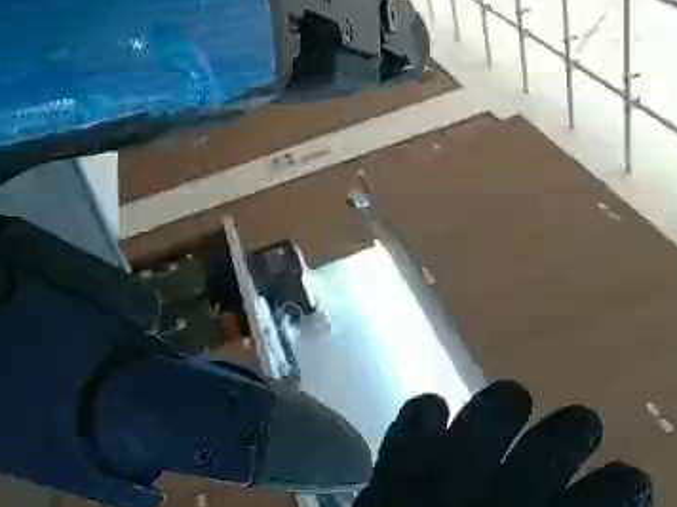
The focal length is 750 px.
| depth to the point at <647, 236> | 9.9 feet |
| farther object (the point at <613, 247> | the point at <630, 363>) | The point at <613, 247> |
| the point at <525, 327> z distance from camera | 9.1 feet |
